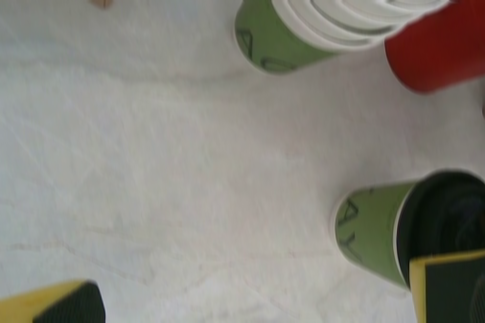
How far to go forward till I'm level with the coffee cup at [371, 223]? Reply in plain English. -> Counting only the direction the gripper points, the coffee cup at [371, 223] is ahead of the jaw tips by 0.147 m.
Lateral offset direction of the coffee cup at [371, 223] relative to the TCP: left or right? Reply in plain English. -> Compared with the jaws, the coffee cup at [371, 223] is off to the right.
